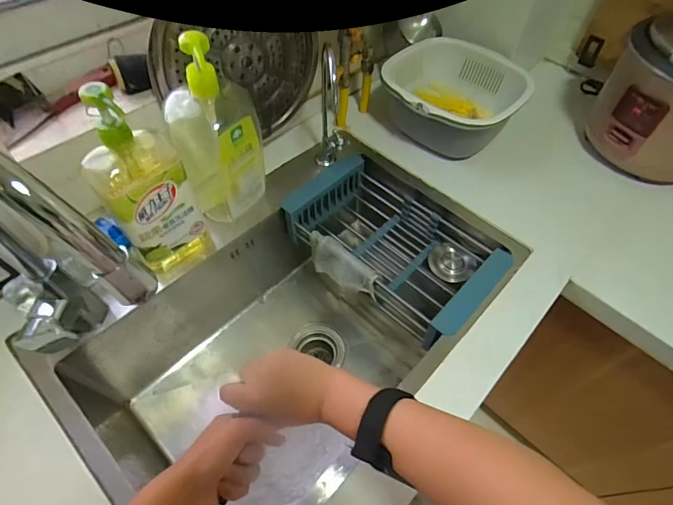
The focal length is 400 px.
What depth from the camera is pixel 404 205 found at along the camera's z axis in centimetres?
75.1

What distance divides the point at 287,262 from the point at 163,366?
27.8cm

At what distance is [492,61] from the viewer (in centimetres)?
76.5

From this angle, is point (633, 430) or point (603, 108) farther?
point (633, 430)

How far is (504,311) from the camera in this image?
57.3 centimetres

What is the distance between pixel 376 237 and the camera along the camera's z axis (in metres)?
0.76

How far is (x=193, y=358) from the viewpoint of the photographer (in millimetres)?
730

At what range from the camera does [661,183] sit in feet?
2.37

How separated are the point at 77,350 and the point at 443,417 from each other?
50.6 centimetres

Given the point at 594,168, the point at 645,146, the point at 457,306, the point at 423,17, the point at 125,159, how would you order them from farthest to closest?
the point at 423,17 → the point at 594,168 → the point at 645,146 → the point at 457,306 → the point at 125,159

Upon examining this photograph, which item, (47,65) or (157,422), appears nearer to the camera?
(47,65)

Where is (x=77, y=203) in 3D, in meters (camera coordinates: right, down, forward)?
(-0.363, -0.070, 0.599)

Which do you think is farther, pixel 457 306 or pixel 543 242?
pixel 543 242

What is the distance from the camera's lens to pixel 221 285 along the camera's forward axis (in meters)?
0.72

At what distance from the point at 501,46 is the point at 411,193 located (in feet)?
1.22

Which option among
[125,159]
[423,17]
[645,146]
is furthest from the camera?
[423,17]

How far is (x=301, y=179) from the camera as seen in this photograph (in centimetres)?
80.8

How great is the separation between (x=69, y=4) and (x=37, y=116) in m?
0.18

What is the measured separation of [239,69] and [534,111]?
1.997 ft

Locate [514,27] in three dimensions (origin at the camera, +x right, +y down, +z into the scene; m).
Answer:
(0.351, -0.441, 0.764)

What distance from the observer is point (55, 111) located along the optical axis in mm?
580

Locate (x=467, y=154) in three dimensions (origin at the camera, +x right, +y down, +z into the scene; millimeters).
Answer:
(263, -195, 780)

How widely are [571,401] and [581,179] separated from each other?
56.6 cm
